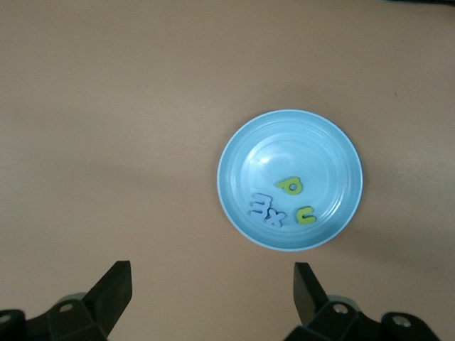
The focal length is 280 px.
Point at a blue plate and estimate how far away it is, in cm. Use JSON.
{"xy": [289, 168], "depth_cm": 40.2}
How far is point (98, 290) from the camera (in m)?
0.117
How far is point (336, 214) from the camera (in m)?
0.385
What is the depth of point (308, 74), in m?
0.391
